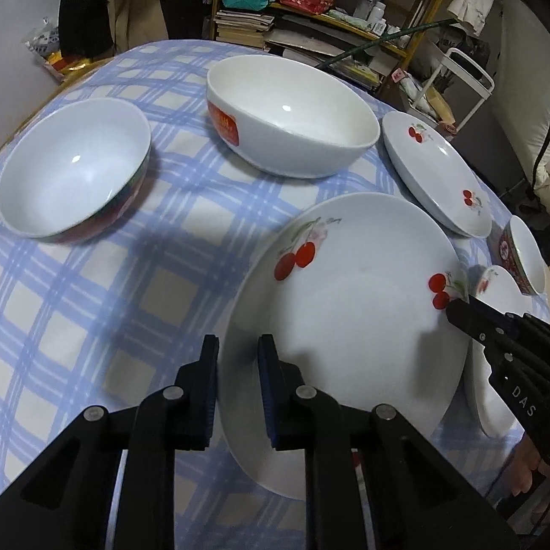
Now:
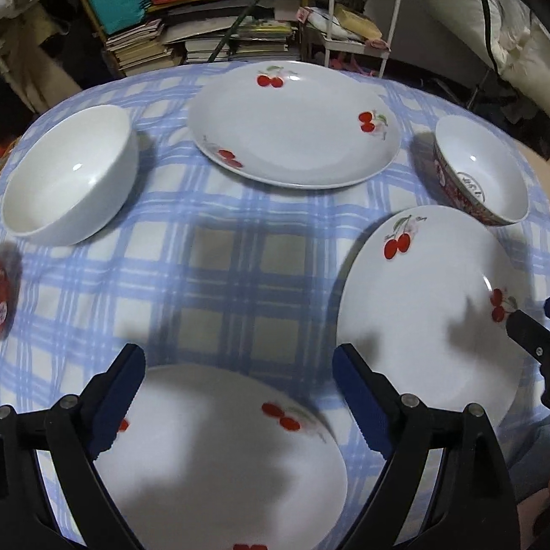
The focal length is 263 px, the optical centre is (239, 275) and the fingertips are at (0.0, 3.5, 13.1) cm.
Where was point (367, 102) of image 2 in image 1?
[470, 183]
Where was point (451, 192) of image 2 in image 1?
[508, 264]
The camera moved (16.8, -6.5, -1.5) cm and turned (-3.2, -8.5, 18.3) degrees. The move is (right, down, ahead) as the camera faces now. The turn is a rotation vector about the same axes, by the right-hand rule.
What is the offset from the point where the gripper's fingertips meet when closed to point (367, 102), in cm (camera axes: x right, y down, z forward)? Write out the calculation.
In image 1: (470, 183)
Lens distortion: too large to triangulate
Depth by eye ~ 20.3 cm
Right of the camera ~ 13.1 cm
Down from the camera ~ -17.9 cm
Offset = (right, down, depth) - fingertips = (13.1, -17.9, 20.3) - (0.0, 3.5, 13.1) = (13.1, -21.4, 7.2) cm
Between the fingers? no
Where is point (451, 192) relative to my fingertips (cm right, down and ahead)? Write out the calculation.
In image 1: (508, 264)
Lens distortion: too large to triangulate
Depth by eye ~ 15.5 cm
Right of the camera ~ 17.4 cm
Down from the camera ~ -6.9 cm
Offset = (right, down, depth) - fingertips = (17.4, -6.9, 15.5) - (0.0, 3.5, 13.1) = (17.4, -10.4, 2.4) cm
Between the fingers? no
